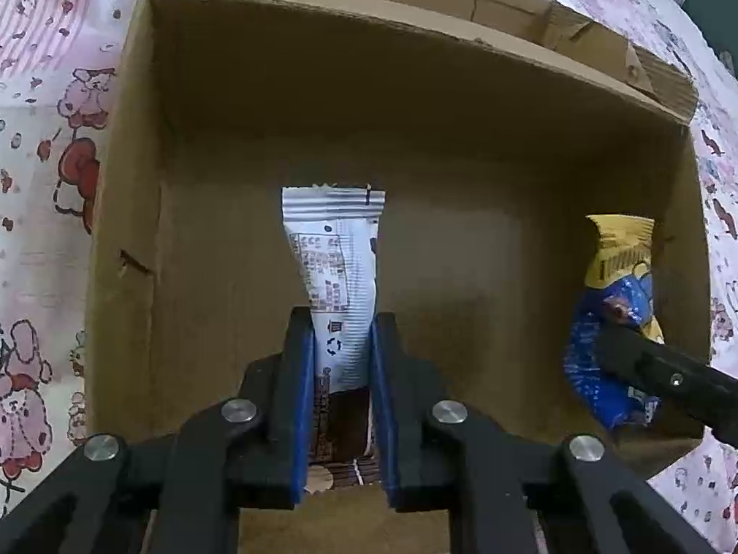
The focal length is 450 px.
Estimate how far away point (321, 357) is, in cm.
11.1
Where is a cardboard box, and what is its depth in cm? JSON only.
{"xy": [565, 30], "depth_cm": 31.4}
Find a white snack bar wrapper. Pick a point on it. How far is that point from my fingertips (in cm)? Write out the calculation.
Where the fingertips would meet: at (338, 328), depth ≈ 13.1 cm
White snack bar wrapper: at (330, 225), depth ≈ 12.2 cm
Ahead = object depth − fingertip depth = 12.2 − 13.1 = -0.9 cm
Right of the fingertips ≈ -0.2 cm
Down from the fingertips ≈ -3.1 cm
Distance = √(ahead² + right² + down²) = √((-0.9)² + (-0.2)² + (-3.1)²) = 3.2 cm
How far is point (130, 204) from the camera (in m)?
0.140
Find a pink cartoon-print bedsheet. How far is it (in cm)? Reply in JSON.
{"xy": [14, 215], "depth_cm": 21.2}
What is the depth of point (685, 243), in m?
0.200
